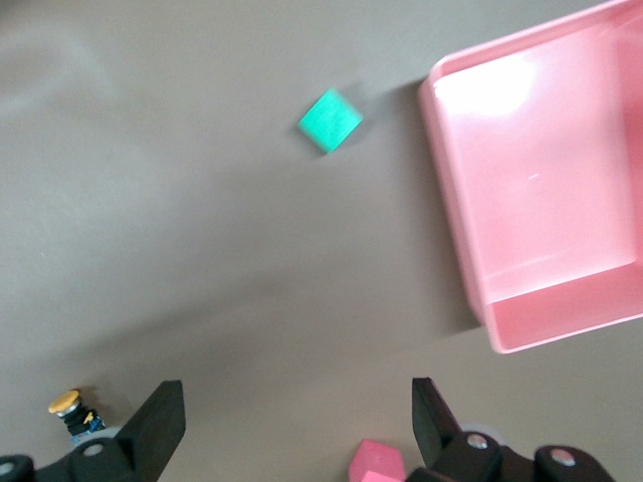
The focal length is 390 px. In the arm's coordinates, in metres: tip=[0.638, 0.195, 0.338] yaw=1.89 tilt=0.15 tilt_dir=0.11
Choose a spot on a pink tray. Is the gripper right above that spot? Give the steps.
Pink tray: pixel (534, 110)
Spot straight below the gripper: (320, 220)
Offset right in the picture: about 0.255 m
Offset up in the picture: about 0.133 m
Picture right, in the arm's axes = (cos(yaw), sin(yaw)) = (cos(1.89), sin(1.89)) = (-0.314, 0.949)
Picture up, in the arm's axes = (-sin(yaw), cos(yaw)) = (-0.949, -0.314)
Move = offset right * picture right + offset up * picture up = 0.255 * (-0.314, 0.949) + 0.133 * (-0.949, -0.314) = (-0.206, 0.200) m
Target = tip + move = (0.638, 0.195) + (-0.206, 0.200) = (0.432, 0.395) m
Length of the move = sqrt((-0.206)^2 + 0.200^2) = 0.287 m
Lined up (within 0.02 m)? 0.287 >= 0.02, so no
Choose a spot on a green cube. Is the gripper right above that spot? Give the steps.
Green cube: pixel (332, 119)
Spot straight below the gripper: (320, 220)
Offset right in the picture: about 0.016 m
Offset up in the picture: about 0.120 m
Picture right, in the arm's axes = (cos(yaw), sin(yaw)) = (cos(1.89), sin(1.89)) = (-0.314, 0.949)
Picture up, in the arm's axes = (-sin(yaw), cos(yaw)) = (-0.949, -0.314)
Move = offset right * picture right + offset up * picture up = 0.016 * (-0.314, 0.949) + 0.120 * (-0.949, -0.314) = (-0.119, -0.022) m
Target = tip + move = (0.638, 0.195) + (-0.119, -0.022) = (0.519, 0.173) m
Length of the move = sqrt((-0.119)^2 + (-0.022)^2) = 0.121 m
Lined up (within 0.02 m)? 0.121 >= 0.02, so no
